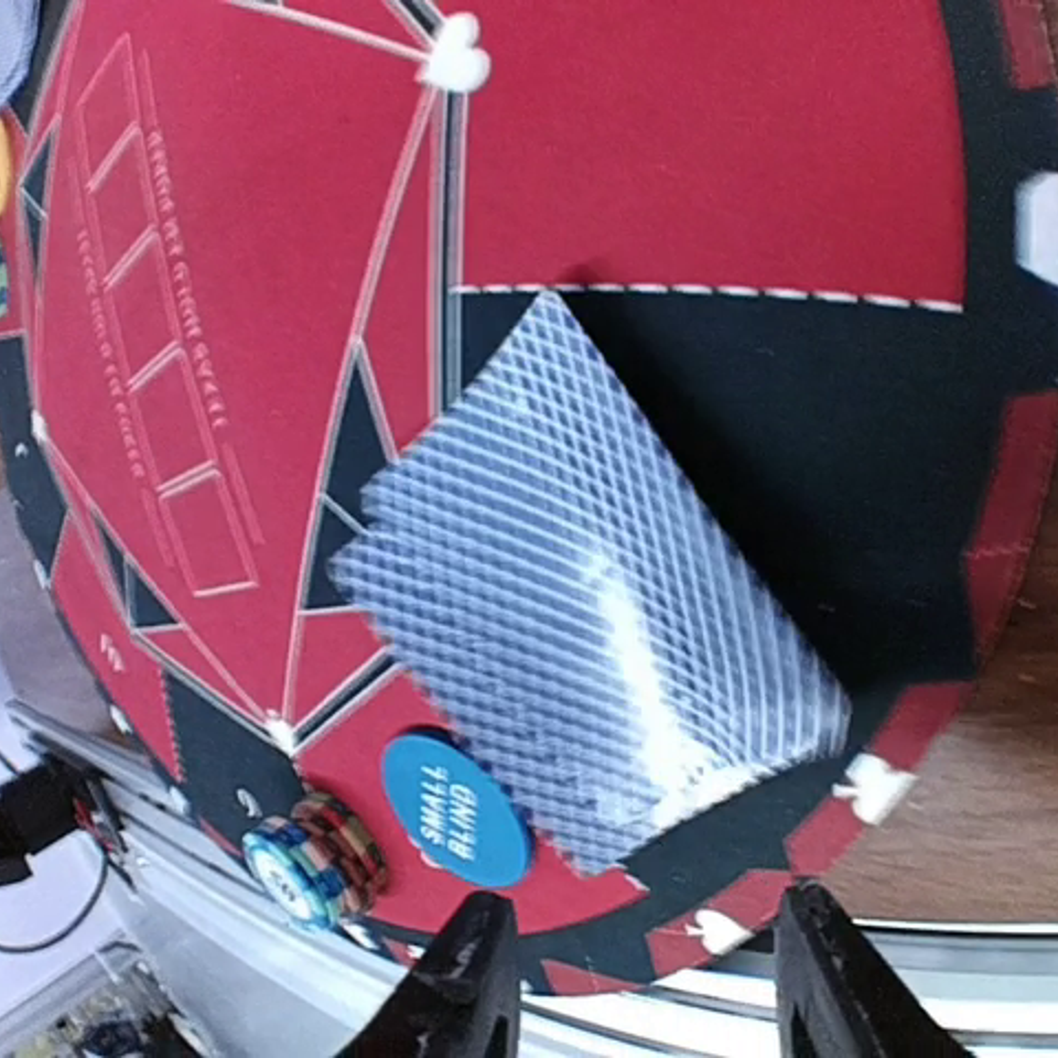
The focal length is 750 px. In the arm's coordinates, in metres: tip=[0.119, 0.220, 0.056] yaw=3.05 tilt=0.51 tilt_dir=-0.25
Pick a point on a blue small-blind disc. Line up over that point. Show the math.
Blue small-blind disc: pixel (455, 810)
Where the gripper would land: (739, 790)
Gap right in the image: about -0.079 m
Gap up in the image: about -0.043 m
Image right, in the arm's axes = (cos(yaw), sin(yaw)) = (cos(3.05), sin(3.05)) = (-0.996, 0.091)
Image up, in the arm's axes = (-sin(yaw), cos(yaw)) = (-0.091, -0.996)
Move = gap right * image right + gap up * image up = -0.079 * (-0.996, 0.091) + (-0.043) * (-0.091, -0.996) = (0.083, 0.036) m
Target = tip + move = (0.119, 0.220) + (0.083, 0.036) = (0.202, 0.256) m
Length of the move = sqrt(0.083^2 + 0.036^2) = 0.090 m
Lined up already (within 0.02 m)? 0.090 >= 0.02, so no
